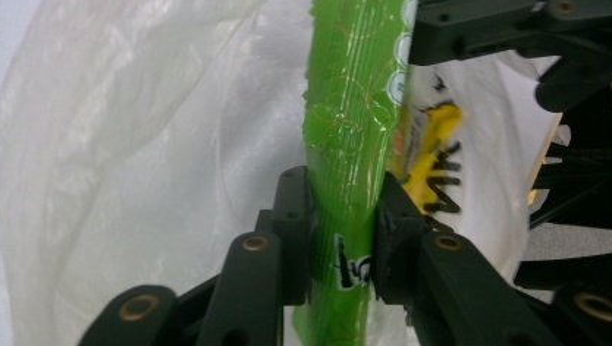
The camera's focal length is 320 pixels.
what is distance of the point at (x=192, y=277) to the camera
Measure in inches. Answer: Close to 6.4 in.
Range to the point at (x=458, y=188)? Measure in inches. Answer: Looks like 9.8 in.
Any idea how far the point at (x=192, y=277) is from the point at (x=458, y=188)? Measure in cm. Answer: It's about 20.1 cm.
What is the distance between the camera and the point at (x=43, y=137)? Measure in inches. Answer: That's 5.5 in.
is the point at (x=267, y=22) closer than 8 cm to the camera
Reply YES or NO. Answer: NO.
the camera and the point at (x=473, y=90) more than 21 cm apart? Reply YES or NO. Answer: YES.
